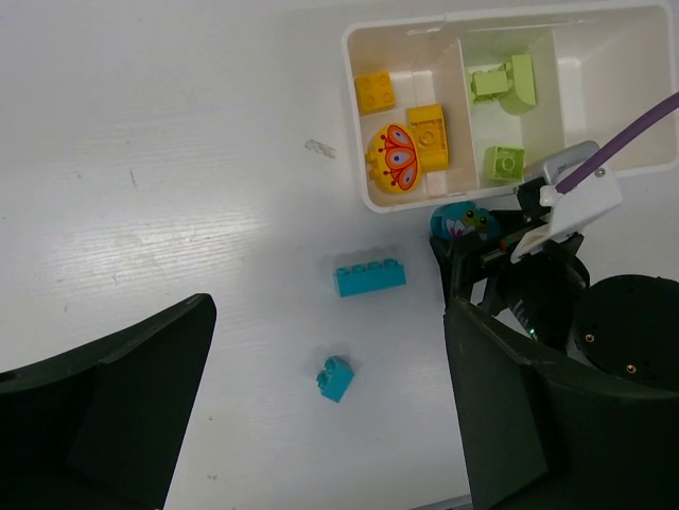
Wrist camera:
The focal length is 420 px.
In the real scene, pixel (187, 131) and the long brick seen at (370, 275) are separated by 21.4 cm, point to point.
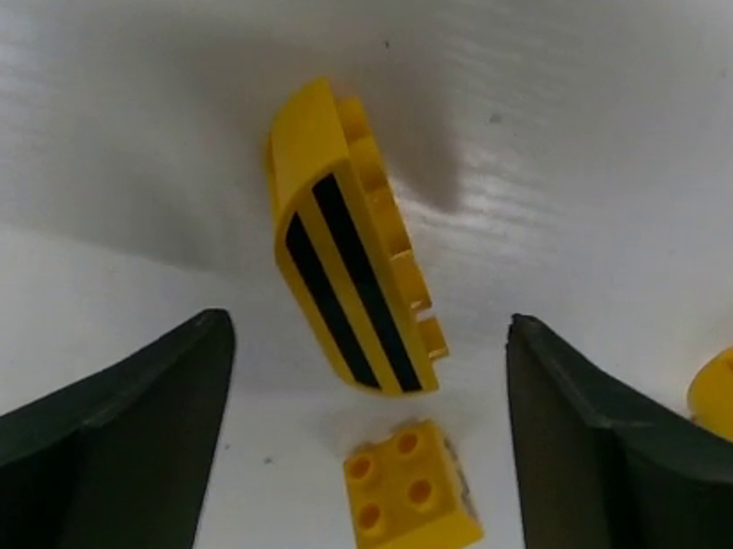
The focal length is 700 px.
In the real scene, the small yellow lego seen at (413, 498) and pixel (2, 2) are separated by 15.1 cm, point to point.
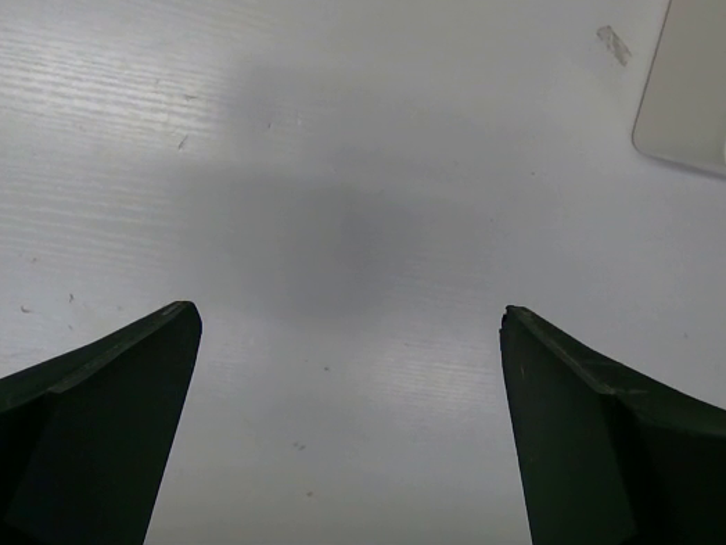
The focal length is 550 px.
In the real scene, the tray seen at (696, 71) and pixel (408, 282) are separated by 20.8 cm, point to point.
